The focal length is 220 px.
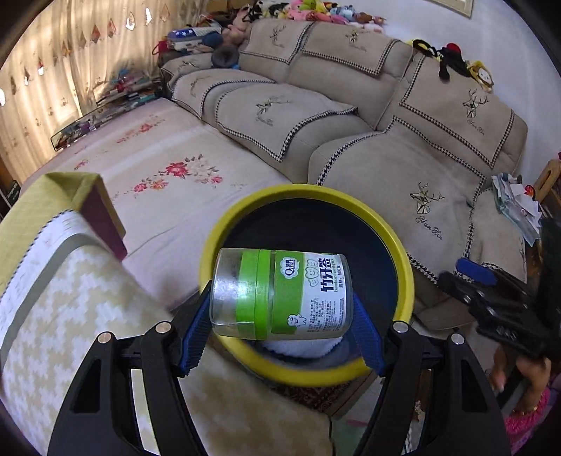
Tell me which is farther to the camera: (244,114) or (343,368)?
(244,114)

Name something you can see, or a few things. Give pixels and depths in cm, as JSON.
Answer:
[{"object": "green label", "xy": [280, 293], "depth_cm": 9.3}, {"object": "yellow-rimmed black bin", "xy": [403, 253], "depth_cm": 23.2}]

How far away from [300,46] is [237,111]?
791mm

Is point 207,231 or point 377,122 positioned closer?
point 207,231

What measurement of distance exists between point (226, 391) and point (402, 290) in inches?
8.07

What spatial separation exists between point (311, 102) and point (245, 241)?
945 mm

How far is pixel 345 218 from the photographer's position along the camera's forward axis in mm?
286

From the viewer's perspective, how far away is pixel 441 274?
15.7cm

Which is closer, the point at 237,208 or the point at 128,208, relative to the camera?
the point at 237,208

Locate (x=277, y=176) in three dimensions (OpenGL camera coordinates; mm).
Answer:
(-3, 259, -1004)

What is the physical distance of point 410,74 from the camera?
0.771 metres

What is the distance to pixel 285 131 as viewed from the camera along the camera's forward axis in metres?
0.815

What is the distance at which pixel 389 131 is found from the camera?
0.933m

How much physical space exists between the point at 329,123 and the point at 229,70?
1100 mm

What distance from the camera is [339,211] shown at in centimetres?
28.5

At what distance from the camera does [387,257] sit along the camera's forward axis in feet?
0.819

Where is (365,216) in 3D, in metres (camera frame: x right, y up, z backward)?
(0.115, 0.019, -0.268)

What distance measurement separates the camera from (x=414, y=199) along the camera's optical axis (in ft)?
2.015
